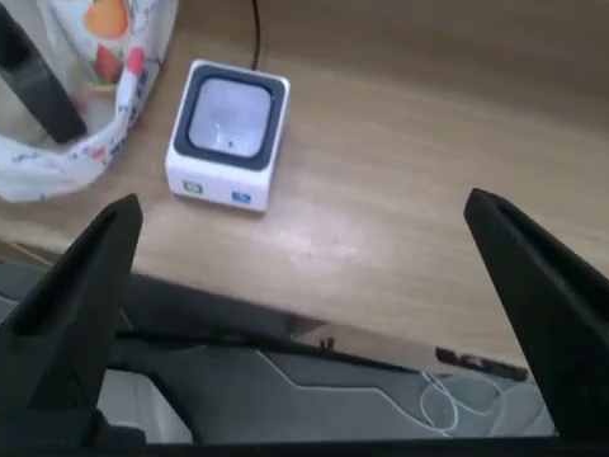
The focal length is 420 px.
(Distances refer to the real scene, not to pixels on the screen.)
From point (127, 55) to point (352, 179) it is 24.5 cm.
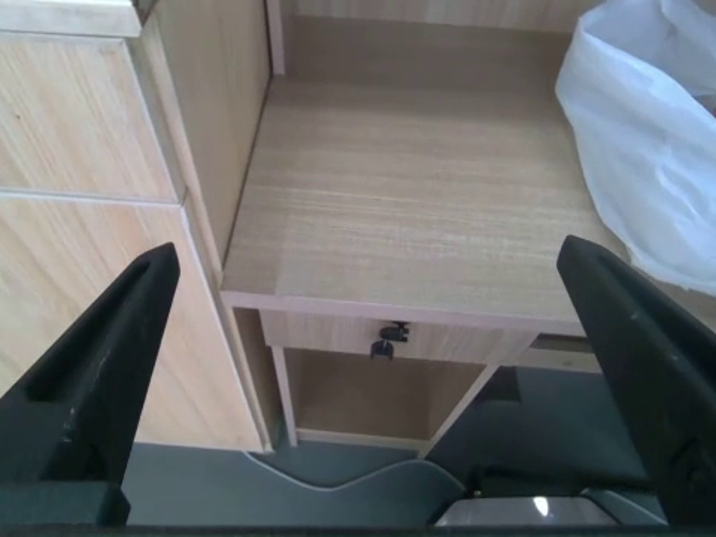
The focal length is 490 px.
From point (149, 230) to point (315, 167) it is 21.4 cm.
